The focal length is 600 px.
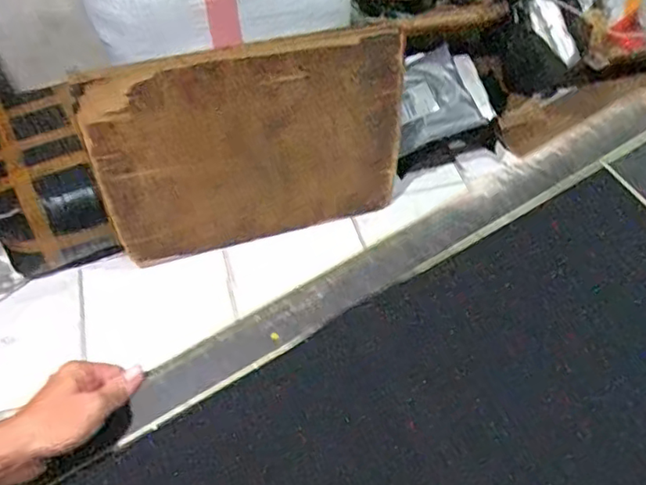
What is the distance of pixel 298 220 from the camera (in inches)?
71.46

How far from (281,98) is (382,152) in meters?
0.36

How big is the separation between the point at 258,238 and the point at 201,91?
0.55 metres

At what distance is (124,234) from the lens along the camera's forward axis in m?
1.69

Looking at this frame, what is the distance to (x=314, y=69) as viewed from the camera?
142.8 cm

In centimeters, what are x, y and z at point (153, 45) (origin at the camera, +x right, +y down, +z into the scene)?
(-39.7, -46.1, 139.8)

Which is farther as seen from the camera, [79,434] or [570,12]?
[570,12]

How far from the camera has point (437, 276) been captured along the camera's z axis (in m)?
0.56

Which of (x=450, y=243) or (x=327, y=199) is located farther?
(x=327, y=199)

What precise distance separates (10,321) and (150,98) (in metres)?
0.84

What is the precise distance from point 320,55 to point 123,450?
1108 mm

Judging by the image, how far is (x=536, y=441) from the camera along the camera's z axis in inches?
19.65

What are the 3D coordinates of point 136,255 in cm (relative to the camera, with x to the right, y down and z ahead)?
(-55.0, 3.8, 175.9)

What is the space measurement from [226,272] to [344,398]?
138.6 cm

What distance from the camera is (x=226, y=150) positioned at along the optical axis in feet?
5.11

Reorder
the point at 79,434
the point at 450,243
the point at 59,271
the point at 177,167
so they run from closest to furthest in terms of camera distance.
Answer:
the point at 79,434, the point at 450,243, the point at 177,167, the point at 59,271

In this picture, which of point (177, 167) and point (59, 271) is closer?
point (177, 167)

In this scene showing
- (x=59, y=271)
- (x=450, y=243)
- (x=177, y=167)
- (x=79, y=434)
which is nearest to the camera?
(x=79, y=434)

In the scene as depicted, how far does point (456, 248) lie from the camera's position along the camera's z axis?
1.887ft

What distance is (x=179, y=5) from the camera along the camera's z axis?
4.258 feet

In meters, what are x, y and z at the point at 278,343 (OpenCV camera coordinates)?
(-0.041, 0.093, 0.549)

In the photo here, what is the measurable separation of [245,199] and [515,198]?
3.890 ft

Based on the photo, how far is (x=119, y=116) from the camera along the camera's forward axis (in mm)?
1386
